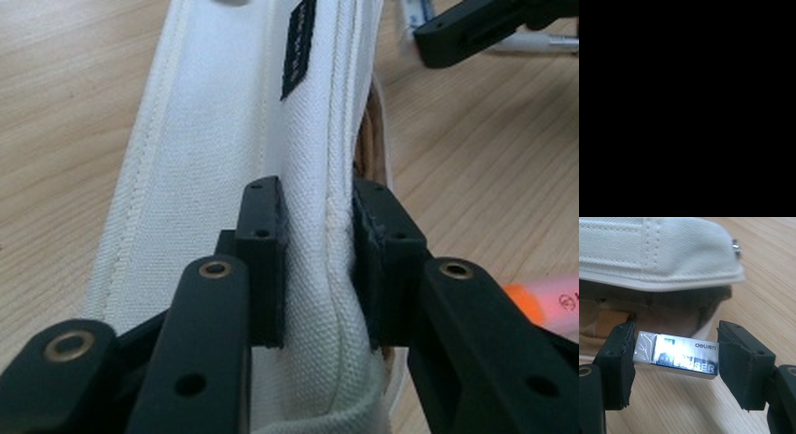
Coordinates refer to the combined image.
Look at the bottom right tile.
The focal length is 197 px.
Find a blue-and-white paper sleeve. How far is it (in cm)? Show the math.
Position in the image: (676, 353)
Opposite edges: (654, 348), (717, 359)
Apparent span = √((717 - 654)² + (359 - 348)²) = 64 px
Actual span ≈ 2.7 cm
Depth = focal length × actual span / apparent span = 197 × 2.7 / 64 = 8.3 cm
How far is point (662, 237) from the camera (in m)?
0.098
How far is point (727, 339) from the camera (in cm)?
8.4
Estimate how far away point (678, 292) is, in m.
0.155
